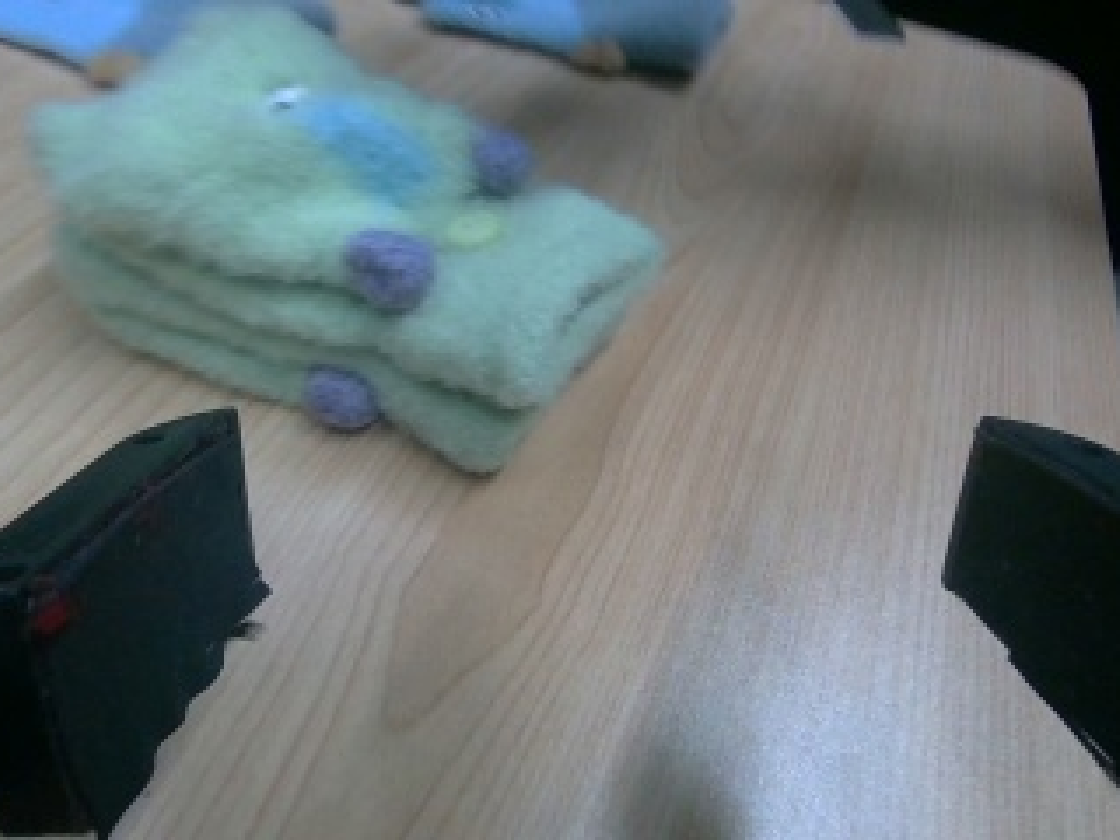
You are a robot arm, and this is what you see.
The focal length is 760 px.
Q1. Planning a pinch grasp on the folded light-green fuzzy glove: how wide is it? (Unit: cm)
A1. 7.0 centimeters

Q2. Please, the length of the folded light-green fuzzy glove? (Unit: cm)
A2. 10.3 centimeters

